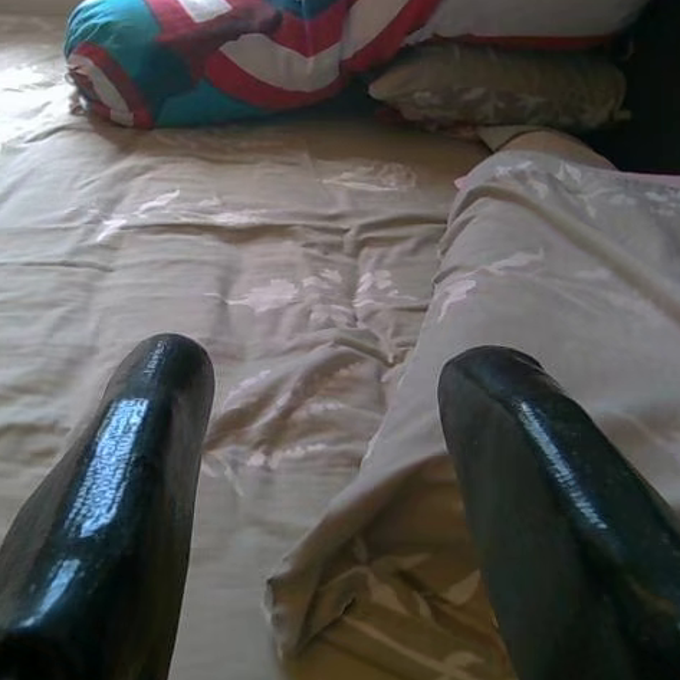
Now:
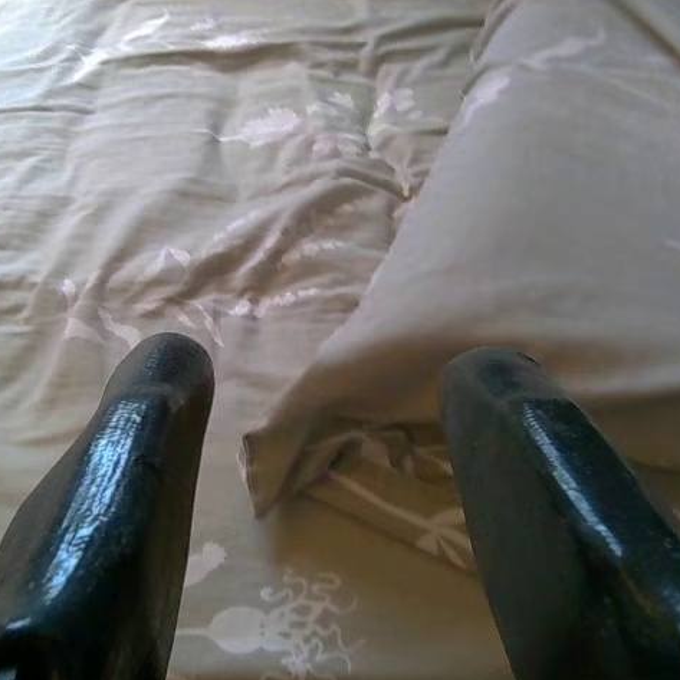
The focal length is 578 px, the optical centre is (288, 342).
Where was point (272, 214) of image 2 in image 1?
[282, 376]
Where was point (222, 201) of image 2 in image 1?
[233, 359]
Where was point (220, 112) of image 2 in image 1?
[227, 279]
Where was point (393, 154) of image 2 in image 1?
[377, 325]
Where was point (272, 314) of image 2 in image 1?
[285, 465]
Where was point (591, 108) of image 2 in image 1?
[545, 311]
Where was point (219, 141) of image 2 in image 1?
[227, 304]
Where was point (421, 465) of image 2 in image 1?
[432, 612]
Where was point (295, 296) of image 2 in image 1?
[304, 451]
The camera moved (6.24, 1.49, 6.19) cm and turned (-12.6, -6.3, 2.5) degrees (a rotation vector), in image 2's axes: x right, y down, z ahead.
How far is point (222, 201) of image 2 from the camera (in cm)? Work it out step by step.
In image 1: (233, 359)
Lens distortion: small
Without the rotation = (233, 359) rotated by (12.6, 6.3, -2.5) degrees = (295, 232)
Disparity in x = 295 - 222 = 73 px
Pixels from centre = 295 - 288 = 7 px
Depth = (focal length * move right - pixels from centre * move ahead) / disparity = (578 * 6.24 - 7 * 6.19) / 73 = (3606.72 - 43.33) / 73 = 3563.39 / 73 = 48.8 cm
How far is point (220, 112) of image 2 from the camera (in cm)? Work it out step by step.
In image 1: (227, 279)
Lens distortion: small
Without the rotation = (227, 279) rotated by (12.6, 6.3, -2.5) degrees = (284, 147)
Disparity in x = 284 - 220 = 64 px
Pixels from centre = 284 - 288 = -4 px
Depth = (focal length * move right - pixels from centre * move ahead) / disparity = (578 * 6.24 - (-4) * 6.19) / 64 = (3606.72 - (-24.76)) / 64 = 3631.48 / 64 = 56.7 cm
